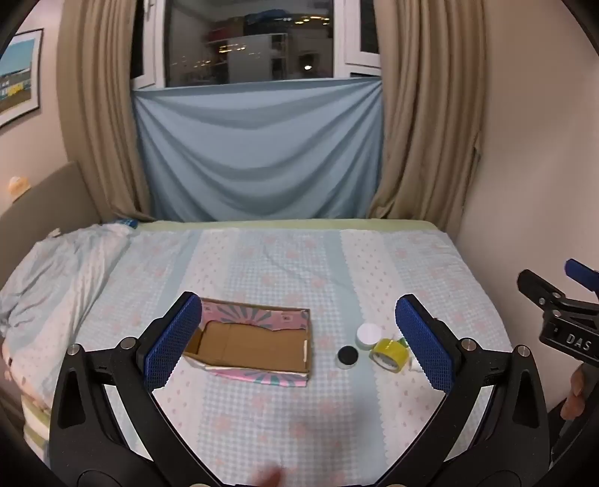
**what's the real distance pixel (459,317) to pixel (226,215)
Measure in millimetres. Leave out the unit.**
1193

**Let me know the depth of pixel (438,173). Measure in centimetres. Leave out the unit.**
92.1

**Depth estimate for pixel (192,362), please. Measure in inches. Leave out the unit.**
18.8

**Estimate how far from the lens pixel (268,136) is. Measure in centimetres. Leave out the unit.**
101.5

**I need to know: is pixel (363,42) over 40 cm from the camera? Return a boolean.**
true

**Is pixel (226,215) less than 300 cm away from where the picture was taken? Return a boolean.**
true

